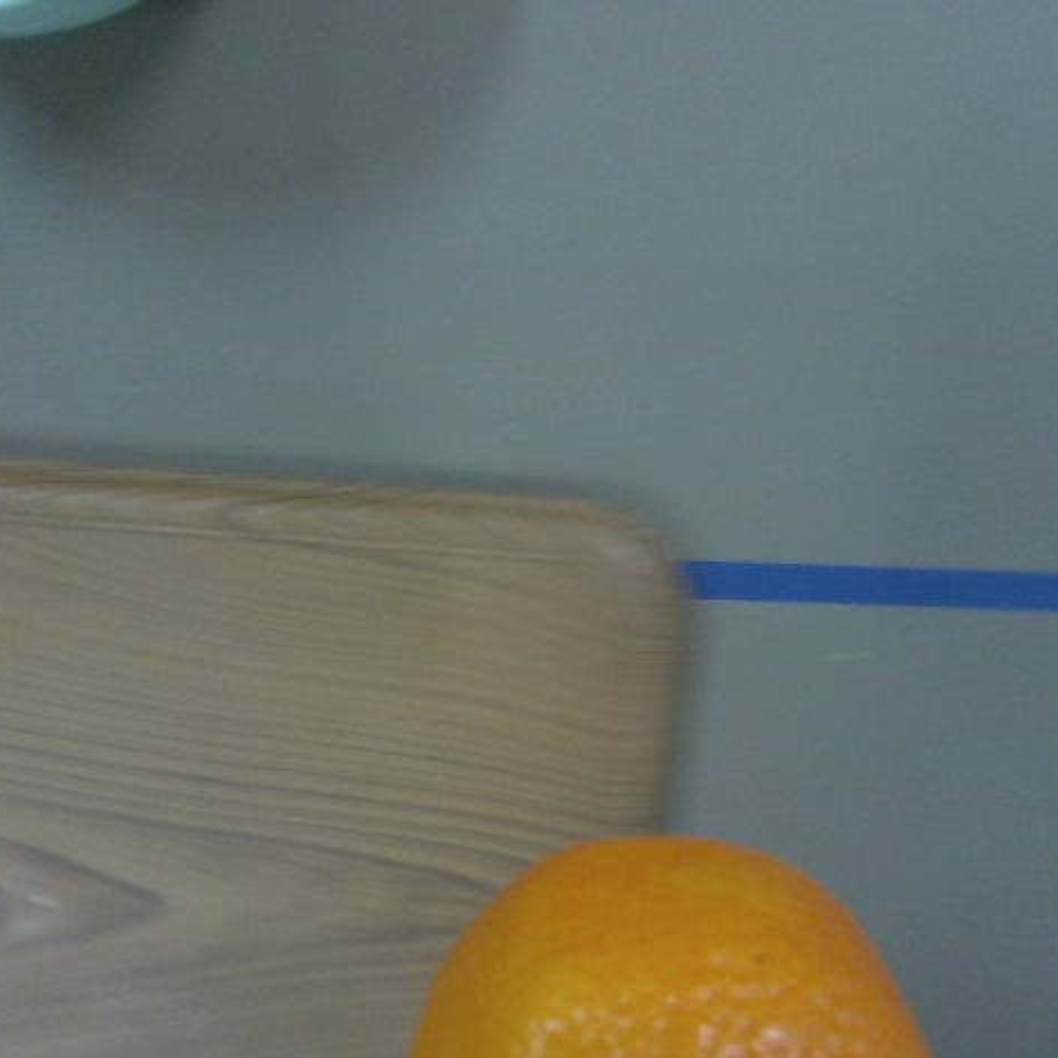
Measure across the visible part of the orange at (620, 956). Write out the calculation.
True size ≈ 6.2 cm
Edge pixels: (448, 956), (877, 956)
Size in pixels = 877 - 448 = 429 px
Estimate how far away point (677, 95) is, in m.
0.26
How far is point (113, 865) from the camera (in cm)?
25.9
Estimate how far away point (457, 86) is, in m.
0.26
